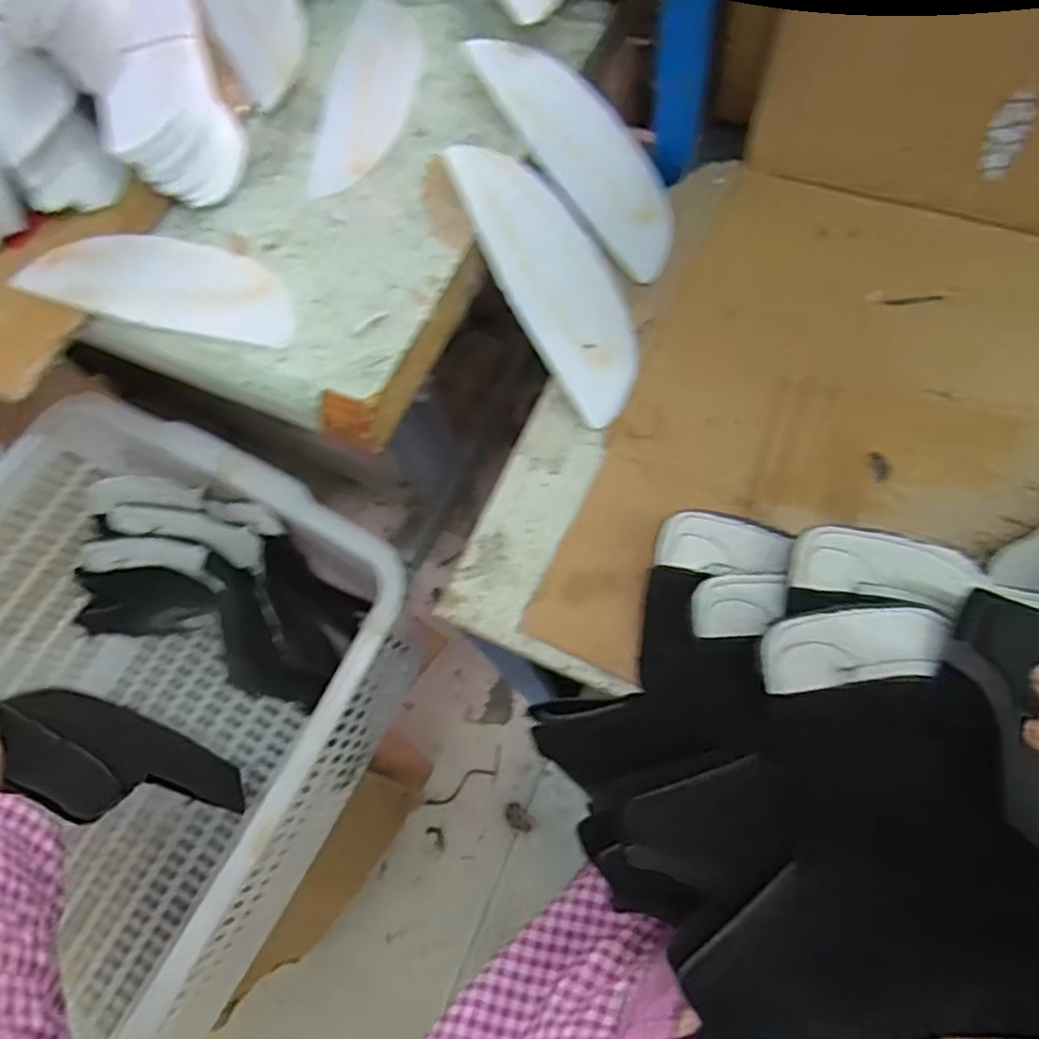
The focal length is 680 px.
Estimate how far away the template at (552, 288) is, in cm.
47.1
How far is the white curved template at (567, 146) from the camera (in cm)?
49.9
